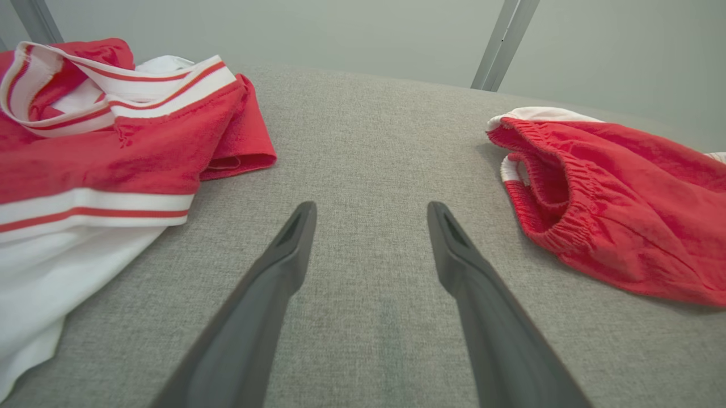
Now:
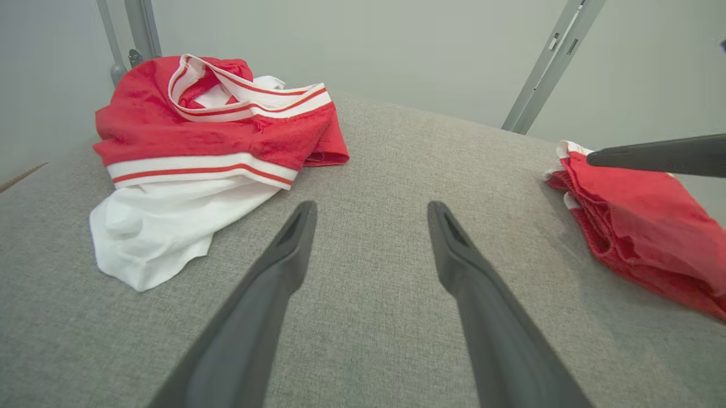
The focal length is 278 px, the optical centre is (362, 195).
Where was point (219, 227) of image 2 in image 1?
[70, 307]
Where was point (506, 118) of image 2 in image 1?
[475, 75]
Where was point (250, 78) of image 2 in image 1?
[130, 63]
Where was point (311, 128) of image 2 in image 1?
[198, 127]
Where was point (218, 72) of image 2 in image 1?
[76, 62]
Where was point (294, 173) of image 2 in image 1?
[185, 199]
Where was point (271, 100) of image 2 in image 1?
[151, 90]
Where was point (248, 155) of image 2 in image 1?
[87, 191]
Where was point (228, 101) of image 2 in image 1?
[96, 100]
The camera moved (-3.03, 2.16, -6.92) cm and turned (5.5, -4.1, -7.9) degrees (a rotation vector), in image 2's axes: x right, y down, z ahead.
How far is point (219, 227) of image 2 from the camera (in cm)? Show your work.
Same point in image 1: (70, 307)
Lens distortion: too large to triangulate
Depth by eye ≈ 18.7 cm
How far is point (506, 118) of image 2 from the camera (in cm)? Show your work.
Same point in image 1: (475, 75)
Lens distortion: small
Corrected for the turn = (475, 75) rotated by (-5.5, 4.1, 7.9) degrees = (508, 120)
Shift in x = 508 - 506 = 2 px, too small to triangulate
Depth by eye ≈ 76.0 cm
